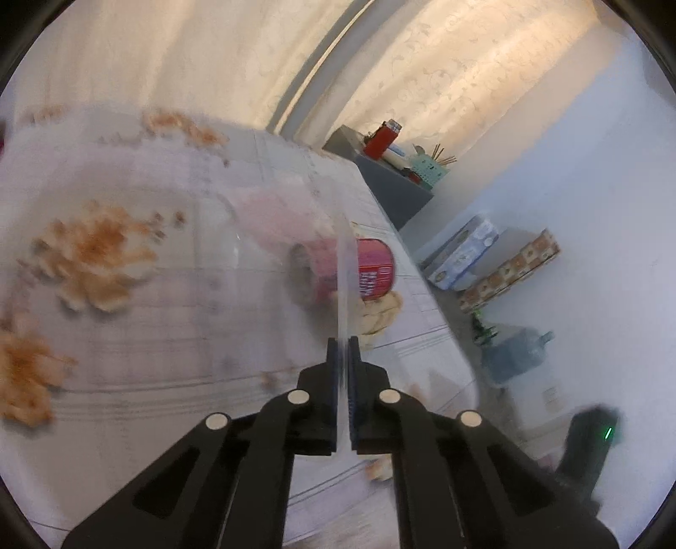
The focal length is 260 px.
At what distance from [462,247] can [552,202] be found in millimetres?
789

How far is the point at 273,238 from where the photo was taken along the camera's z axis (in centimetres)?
28.5

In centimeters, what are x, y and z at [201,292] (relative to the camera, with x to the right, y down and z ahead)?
(-11.6, 0.7, 19.9)

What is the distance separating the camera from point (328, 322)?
263 mm

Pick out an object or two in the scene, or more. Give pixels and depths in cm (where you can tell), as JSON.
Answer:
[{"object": "water jug", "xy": [520, 355]}, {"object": "red milk can", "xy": [374, 273], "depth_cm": 24.5}, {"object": "floral table", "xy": [148, 338], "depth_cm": 15.1}, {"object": "clear plastic bag", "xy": [279, 220]}]

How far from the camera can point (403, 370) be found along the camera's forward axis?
0.919 feet

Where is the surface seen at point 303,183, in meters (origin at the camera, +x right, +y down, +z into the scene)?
(-0.056, -0.158, 0.387)

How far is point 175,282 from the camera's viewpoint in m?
0.188

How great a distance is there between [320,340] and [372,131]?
120.2cm

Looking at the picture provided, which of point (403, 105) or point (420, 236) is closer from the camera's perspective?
point (403, 105)

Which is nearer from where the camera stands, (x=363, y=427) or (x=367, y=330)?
(x=363, y=427)

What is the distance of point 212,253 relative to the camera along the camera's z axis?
0.227 metres

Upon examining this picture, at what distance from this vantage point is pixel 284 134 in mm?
902

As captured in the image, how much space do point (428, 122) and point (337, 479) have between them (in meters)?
1.463

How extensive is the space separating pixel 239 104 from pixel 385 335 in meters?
0.933

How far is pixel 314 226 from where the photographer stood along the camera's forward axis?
0.341 m

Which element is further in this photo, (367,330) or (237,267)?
(367,330)

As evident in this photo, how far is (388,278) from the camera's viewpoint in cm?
25.5
